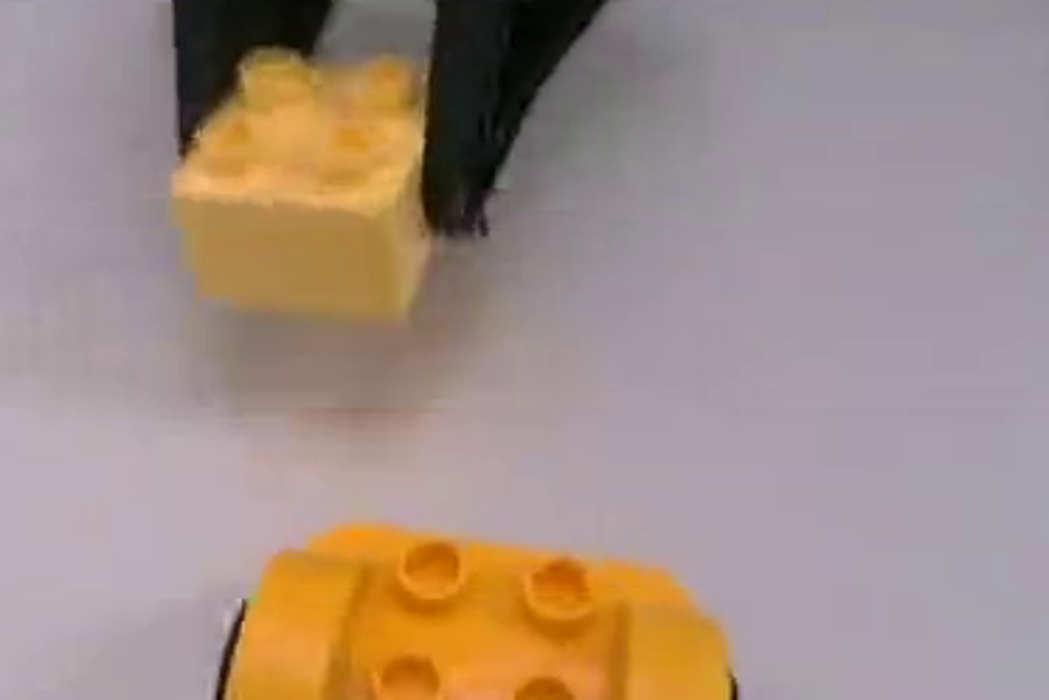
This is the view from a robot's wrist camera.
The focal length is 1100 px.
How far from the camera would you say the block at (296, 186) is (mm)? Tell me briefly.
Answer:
The depth of the block at (296, 186) is 148 mm.
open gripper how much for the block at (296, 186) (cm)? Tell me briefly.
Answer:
Edge to edge, the block at (296, 186) spans 3 cm.
